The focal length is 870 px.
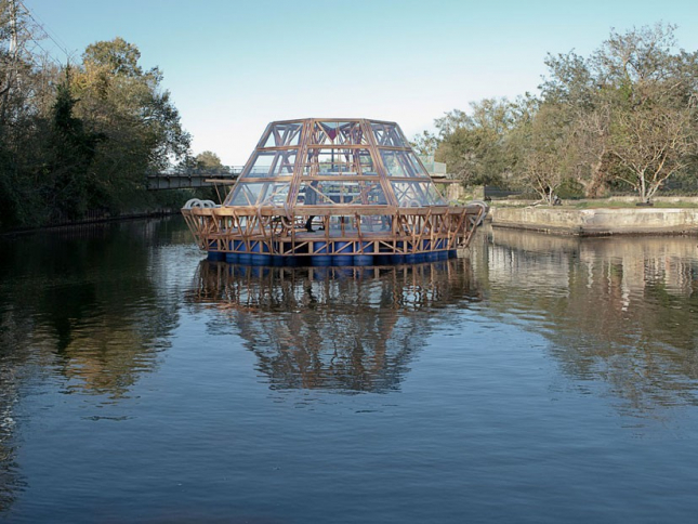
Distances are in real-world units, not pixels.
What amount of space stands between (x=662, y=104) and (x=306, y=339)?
61759mm

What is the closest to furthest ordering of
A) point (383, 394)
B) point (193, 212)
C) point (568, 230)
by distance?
point (383, 394) → point (193, 212) → point (568, 230)

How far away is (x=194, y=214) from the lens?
39069 millimetres

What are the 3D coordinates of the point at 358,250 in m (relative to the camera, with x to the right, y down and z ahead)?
(0.40, -0.46, 35.76)

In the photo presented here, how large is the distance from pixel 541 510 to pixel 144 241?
157ft

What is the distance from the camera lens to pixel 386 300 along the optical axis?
24360 millimetres

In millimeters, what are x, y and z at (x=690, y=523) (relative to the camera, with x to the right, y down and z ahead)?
(3224, 2465, 8285)

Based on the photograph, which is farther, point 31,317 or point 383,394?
point 31,317

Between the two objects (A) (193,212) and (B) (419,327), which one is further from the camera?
(A) (193,212)

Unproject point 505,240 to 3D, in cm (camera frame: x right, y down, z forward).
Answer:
(966, -130, 5394)

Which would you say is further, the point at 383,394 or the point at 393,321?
the point at 393,321

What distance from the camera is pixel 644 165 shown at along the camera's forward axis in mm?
64289

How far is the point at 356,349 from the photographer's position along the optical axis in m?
17.0

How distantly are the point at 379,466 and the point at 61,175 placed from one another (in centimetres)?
6206

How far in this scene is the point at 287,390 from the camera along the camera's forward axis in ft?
44.4

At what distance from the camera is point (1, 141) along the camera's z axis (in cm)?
5481

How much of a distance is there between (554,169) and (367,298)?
56.5 meters

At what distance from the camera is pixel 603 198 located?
251 feet

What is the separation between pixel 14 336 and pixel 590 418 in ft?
40.1

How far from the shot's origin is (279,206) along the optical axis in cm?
3672

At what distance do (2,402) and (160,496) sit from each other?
16.3 feet

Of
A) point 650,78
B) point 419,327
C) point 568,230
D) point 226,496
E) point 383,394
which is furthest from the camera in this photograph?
point 650,78

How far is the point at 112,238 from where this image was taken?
56.6 m
